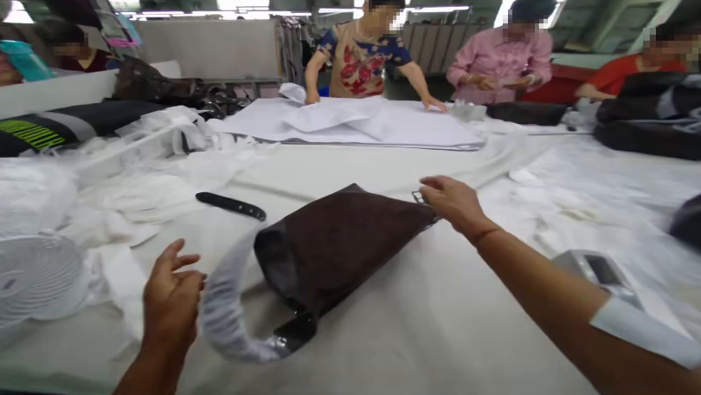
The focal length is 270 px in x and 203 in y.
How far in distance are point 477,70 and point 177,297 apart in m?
1.998

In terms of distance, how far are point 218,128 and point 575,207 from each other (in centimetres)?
124.5

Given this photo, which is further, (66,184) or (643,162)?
(643,162)

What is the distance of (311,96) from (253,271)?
124.0 cm

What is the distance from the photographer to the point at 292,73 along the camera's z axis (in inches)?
91.57

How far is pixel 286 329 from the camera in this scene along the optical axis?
13.63 inches

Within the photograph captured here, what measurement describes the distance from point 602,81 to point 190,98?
7.809 feet

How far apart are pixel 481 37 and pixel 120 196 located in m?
1.965

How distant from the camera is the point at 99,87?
101.1 centimetres

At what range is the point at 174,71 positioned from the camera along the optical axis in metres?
1.449

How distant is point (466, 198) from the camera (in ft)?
1.291

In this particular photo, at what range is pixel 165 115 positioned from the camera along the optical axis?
2.922 ft

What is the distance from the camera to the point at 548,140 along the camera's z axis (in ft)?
3.950

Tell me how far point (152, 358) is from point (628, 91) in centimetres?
195.1

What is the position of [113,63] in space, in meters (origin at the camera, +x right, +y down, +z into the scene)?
(-1.166, -0.875, 1.156)

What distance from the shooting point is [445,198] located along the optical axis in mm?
401

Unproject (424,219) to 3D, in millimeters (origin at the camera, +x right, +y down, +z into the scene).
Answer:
(140, 53, 543)

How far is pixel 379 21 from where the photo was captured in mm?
1173

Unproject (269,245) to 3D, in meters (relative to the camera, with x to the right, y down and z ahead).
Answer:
(-0.137, 0.104, 0.451)
